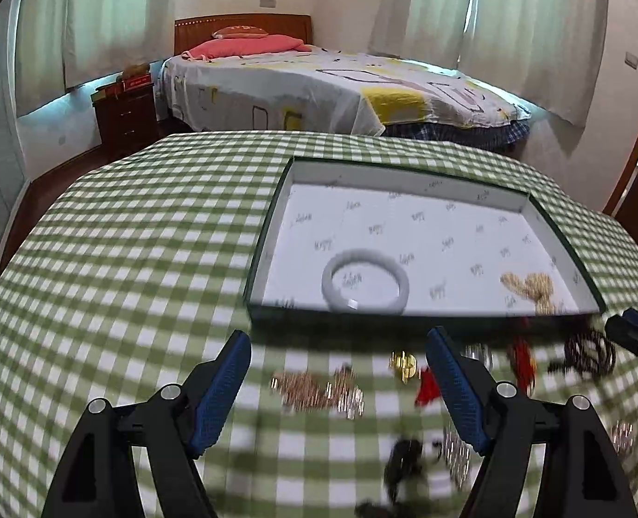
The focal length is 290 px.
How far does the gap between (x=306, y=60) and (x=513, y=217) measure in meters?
1.220

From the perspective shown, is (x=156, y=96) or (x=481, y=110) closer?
(x=481, y=110)

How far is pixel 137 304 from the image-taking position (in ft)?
0.657

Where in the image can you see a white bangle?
(366,281)

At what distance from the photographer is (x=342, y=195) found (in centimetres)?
32.2

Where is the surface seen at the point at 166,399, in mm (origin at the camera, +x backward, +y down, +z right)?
(-70, 42, -47)

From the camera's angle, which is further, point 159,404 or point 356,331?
point 356,331

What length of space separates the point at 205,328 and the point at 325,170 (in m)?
0.224

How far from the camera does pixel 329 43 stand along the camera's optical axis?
2.136 meters

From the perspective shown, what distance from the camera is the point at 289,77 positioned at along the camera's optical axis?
657 mm

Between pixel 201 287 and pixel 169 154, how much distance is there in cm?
31.6

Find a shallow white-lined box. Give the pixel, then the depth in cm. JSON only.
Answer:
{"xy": [261, 247], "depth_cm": 21.2}

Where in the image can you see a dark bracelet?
(586, 356)

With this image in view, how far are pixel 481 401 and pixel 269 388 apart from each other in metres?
0.131

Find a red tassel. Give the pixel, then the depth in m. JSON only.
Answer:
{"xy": [428, 389], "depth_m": 0.158}

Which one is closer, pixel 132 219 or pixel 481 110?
pixel 132 219

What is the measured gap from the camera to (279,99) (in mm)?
710

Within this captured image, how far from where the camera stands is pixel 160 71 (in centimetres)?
156.6

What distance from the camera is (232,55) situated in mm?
1511

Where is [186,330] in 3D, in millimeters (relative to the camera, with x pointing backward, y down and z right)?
(-189, 52, -98)

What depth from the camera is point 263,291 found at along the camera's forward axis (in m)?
0.213
